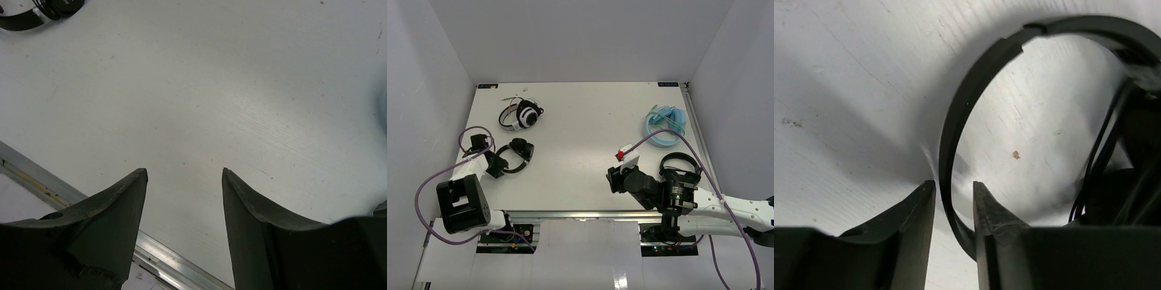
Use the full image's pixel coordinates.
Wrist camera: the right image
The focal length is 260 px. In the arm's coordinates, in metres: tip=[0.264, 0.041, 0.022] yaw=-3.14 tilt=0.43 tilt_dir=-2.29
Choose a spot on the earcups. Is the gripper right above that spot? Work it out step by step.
Earcups: pixel (1142, 136)
Where the gripper would land: (953, 186)
Error right in the picture ≈ 0.104 m
Error up in the picture ≈ 0.029 m
Picture right, in the arm's axes = (cos(yaw), sin(yaw)) = (cos(-3.14), sin(-3.14)) = (-1.000, -0.002)
Picture up, in the arm's axes = (-sin(yaw), cos(yaw)) = (0.002, -1.000)
Move = error right * picture right + error up * picture up = 0.104 * (-1.000, -0.002) + 0.029 * (0.002, -1.000) = (-0.104, -0.029) m
Goal = tip + move = (0.264, 0.041) + (-0.104, -0.029) = (0.160, 0.012) m
Length of the move = sqrt((-0.104)^2 + (-0.029)^2) = 0.108 m
Lined up (within 0.02 m)? 0.108 >= 0.02, so no
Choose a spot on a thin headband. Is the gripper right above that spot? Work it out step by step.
Thin headband: pixel (973, 84)
Where the gripper would land: (953, 186)
Error right in the picture ≈ 0.011 m
Error up in the picture ≈ 0.060 m
Picture right, in the arm's axes = (cos(yaw), sin(yaw)) = (cos(-3.14), sin(-3.14)) = (-1.000, -0.002)
Picture up, in the arm's axes = (-sin(yaw), cos(yaw)) = (0.002, -1.000)
Move = error right * picture right + error up * picture up = 0.011 * (-1.000, -0.002) + 0.060 * (0.002, -1.000) = (-0.011, -0.060) m
Goal = tip + move = (0.264, 0.041) + (-0.011, -0.060) = (0.253, -0.019) m
Length of the move = sqrt((-0.011)^2 + (-0.060)^2) = 0.061 m
Lined up (within 0.02 m)? 0.061 >= 0.02, so no
